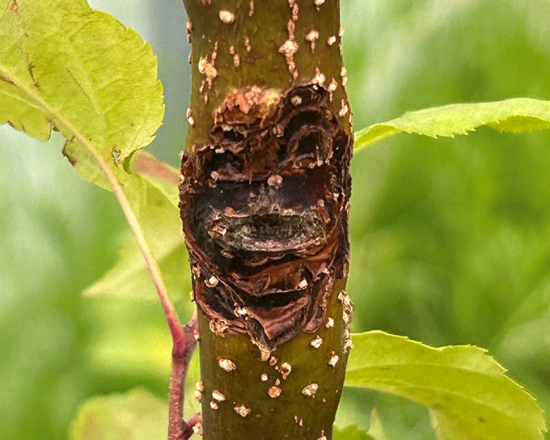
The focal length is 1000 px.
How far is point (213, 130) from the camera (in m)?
0.108
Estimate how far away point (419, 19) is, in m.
0.212
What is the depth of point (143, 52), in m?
0.123
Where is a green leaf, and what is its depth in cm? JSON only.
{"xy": [447, 387], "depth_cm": 14.6}
